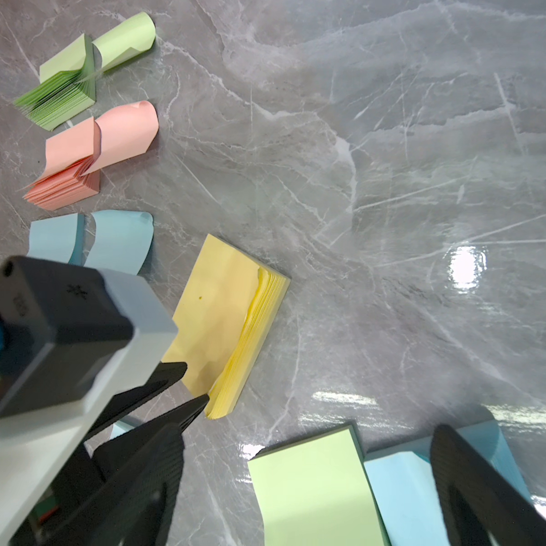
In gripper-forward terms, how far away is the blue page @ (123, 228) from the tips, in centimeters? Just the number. 20.5
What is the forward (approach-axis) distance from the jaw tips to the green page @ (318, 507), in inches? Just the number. 1.8
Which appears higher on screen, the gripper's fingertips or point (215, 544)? the gripper's fingertips
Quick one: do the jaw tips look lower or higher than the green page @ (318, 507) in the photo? higher
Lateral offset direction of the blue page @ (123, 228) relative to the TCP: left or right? left
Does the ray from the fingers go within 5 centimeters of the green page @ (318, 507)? no
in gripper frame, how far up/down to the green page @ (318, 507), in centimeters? down by 12.1
